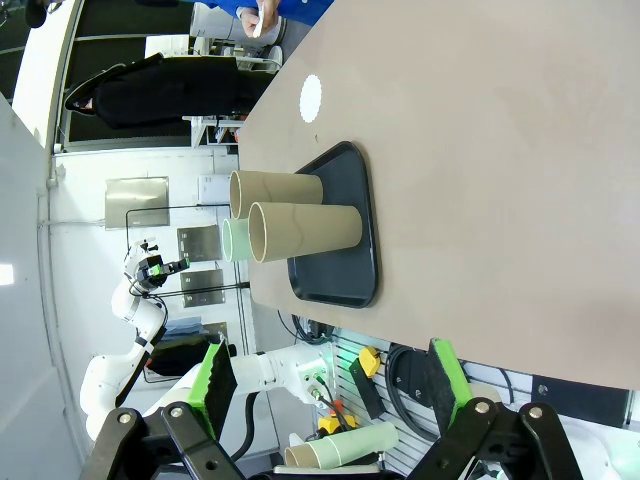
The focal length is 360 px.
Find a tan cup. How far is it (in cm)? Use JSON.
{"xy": [252, 187], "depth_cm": 58.3}
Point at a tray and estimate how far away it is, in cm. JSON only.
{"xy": [338, 277], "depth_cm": 62.3}
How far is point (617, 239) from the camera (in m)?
0.216
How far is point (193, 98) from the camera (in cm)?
212.7
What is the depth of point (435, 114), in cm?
38.9
